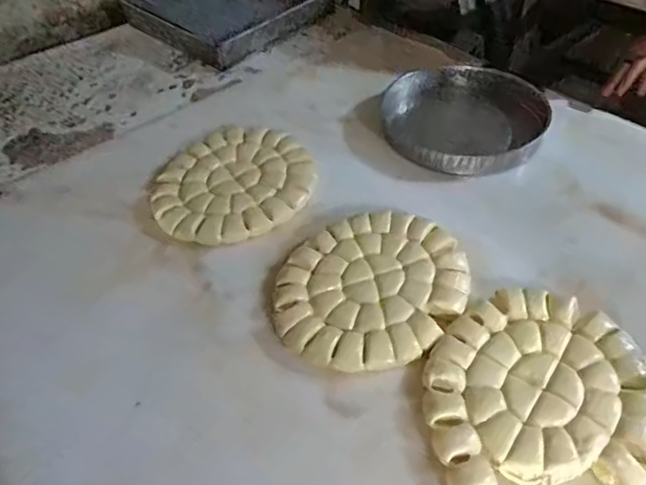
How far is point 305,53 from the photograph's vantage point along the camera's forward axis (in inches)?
48.75

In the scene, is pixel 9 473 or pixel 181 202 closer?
pixel 9 473

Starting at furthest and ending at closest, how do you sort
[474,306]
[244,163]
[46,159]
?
[46,159], [244,163], [474,306]

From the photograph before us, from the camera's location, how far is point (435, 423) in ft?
1.80

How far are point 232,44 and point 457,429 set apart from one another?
38.45 inches

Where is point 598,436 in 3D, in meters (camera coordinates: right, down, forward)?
(0.300, 0.211, 0.517)

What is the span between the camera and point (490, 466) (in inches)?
20.16

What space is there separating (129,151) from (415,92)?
2.109ft

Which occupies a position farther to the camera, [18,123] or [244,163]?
[18,123]

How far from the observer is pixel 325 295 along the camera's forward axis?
0.68 meters

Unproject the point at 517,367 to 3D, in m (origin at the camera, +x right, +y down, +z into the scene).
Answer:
(0.235, 0.151, 0.579)

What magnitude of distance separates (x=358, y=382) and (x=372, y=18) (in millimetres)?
1069

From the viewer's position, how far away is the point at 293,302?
2.222 feet

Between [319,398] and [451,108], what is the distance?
2.294 ft

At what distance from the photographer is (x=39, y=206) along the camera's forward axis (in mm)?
1065

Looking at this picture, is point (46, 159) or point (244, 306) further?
point (46, 159)

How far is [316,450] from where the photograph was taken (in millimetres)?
563

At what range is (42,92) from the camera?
1.20 meters

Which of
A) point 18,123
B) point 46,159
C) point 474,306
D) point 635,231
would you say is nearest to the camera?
point 474,306

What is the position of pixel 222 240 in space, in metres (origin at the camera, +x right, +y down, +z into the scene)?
(-0.156, -0.003, 0.770)

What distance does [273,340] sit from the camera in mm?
648

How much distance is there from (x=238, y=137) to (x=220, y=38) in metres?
0.35

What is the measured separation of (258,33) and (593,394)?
40.85 inches
